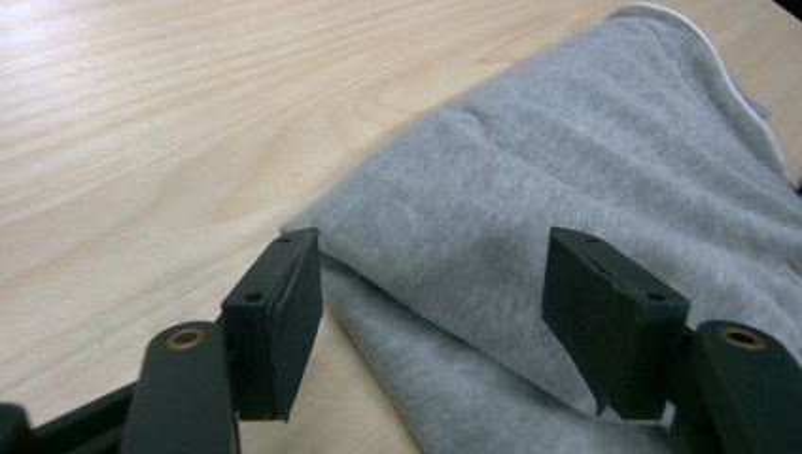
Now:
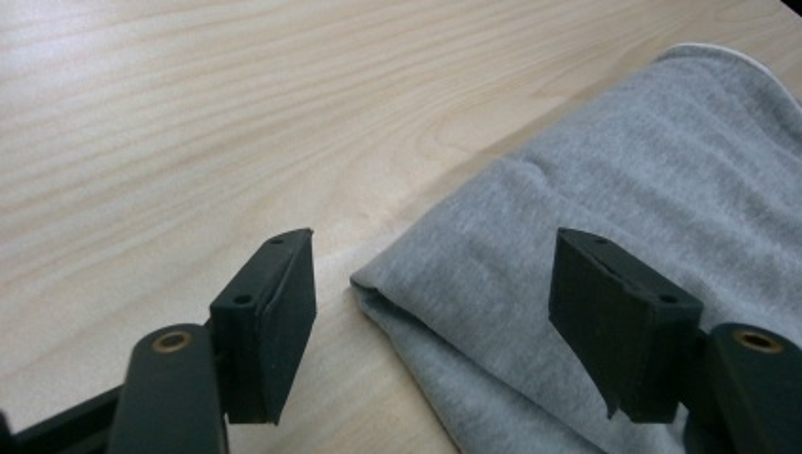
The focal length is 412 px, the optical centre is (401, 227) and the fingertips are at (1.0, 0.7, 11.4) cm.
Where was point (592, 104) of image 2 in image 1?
[537, 59]
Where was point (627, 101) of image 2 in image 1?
[571, 56]
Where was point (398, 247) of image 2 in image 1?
[325, 196]
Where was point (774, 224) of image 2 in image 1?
[709, 173]
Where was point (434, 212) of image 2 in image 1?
[364, 163]
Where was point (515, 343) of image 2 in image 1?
[446, 283]
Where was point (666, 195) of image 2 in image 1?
[603, 144]
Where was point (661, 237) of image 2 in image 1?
[598, 183]
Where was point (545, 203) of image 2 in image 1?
[476, 149]
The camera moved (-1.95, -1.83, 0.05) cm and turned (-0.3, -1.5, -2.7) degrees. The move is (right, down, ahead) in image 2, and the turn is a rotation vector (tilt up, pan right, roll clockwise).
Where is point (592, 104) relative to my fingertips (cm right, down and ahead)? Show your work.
Match in image 1: (537, 59)
Lens distortion: small
Without the rotation = (537, 59) rotated by (0.3, 1.5, 2.7) degrees = (557, 62)
Shift in y = 62 - 104 = -42 px
Pixels from centre = 62 - 227 = -165 px
Depth = (focal length · move down - pixels from centre · move ahead) / shift = (412 · (-1.83) - (-165) · 0.05) / (-42) = (-753.96 - (-8.25)) / (-42) = -745.71 / (-42) = 17.8 cm
Right of the camera = (x - centre x) · depth / focal length = (592 - 401) · 17.8 / 412 = 8.3 cm
Down from the camera = (y - centre y) · depth / focal length = (104 - 227) · 17.8 / 412 = -5.3 cm
Offset = (right, down, depth) - fingertips = (8.3, -5.3, 17.8) - (1.0, 0.7, 11.4) = (7.3, -6.0, 6.4) cm
If I closed now, would that point be between the fingertips? no
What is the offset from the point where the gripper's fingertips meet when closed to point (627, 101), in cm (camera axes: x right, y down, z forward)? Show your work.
Match in image 1: (571, 56)
Lens distortion: small
Without the rotation = (571, 56) rotated by (0.3, 1.5, 2.7) degrees = (592, 60)
Shift in y = 60 - 101 = -41 px
Pixels from centre = 60 - 227 = -167 px
Depth = (focal length · move down - pixels from centre · move ahead) / shift = (412 · (-1.83) - (-167) · 0.05) / (-41) = (-753.96 - (-8.35)) / (-41) = -745.61 / (-41) = 18.2 cm
Right of the camera = (x - centre x) · depth / focal length = (627 - 401) · 18.2 / 412 = 10.0 cm
Down from the camera = (y - centre y) · depth / focal length = (101 - 227) · 18.2 / 412 = -5.6 cm
Offset = (right, down, depth) - fingertips = (10.0, -5.6, 18.2) - (1.0, 0.7, 11.4) = (9.0, -6.3, 6.8) cm
If I closed now, would that point be between the fingertips? no
